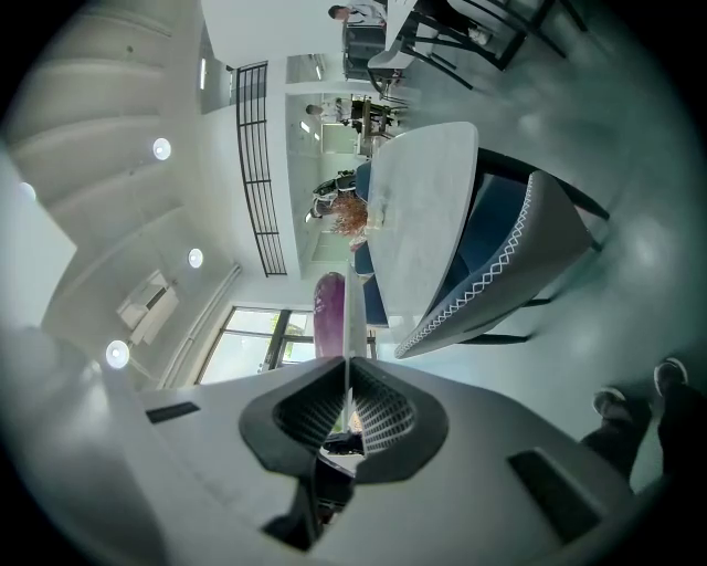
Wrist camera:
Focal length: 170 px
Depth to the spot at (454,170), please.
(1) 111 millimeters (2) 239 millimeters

2

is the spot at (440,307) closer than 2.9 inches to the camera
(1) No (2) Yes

1

